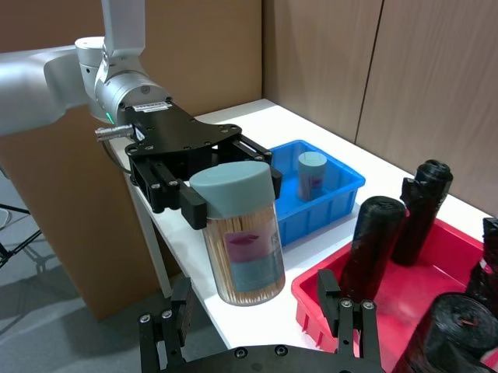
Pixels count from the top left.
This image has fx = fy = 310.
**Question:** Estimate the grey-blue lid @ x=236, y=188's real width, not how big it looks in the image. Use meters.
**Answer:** Somewhere near 0.041 m.

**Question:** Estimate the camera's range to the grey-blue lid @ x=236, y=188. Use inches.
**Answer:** Estimated at 6.6 in.

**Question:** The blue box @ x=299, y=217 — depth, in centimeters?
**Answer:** Its depth is about 46.8 cm.

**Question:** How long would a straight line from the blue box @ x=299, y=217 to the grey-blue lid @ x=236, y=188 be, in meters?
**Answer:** I get 0.316 m.

